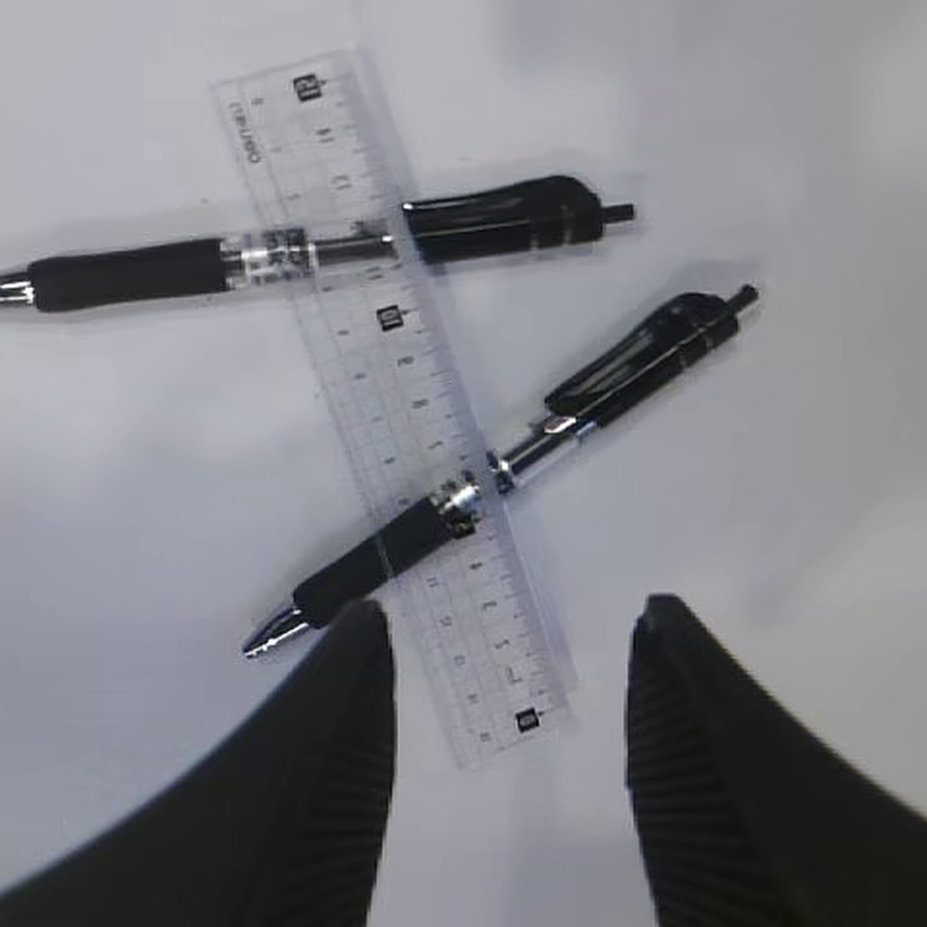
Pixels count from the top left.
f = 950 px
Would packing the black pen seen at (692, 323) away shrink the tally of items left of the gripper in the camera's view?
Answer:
no
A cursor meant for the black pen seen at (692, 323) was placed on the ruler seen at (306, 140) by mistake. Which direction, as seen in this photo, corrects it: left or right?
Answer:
right
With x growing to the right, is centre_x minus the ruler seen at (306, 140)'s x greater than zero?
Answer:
yes
